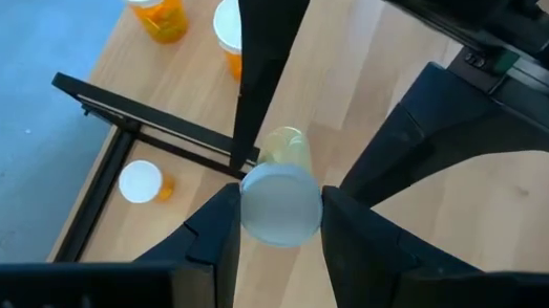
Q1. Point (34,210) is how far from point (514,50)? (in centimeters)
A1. Approximately 140.6 centimeters.

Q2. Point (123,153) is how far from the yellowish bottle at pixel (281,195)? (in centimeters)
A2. Approximately 36.5 centimeters.

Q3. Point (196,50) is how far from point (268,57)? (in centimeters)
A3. Approximately 20.0 centimeters.

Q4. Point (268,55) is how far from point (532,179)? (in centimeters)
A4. Approximately 45.2 centimeters.

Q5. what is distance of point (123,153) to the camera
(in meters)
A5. Approximately 0.410 meters.

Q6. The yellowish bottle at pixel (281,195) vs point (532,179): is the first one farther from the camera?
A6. No.

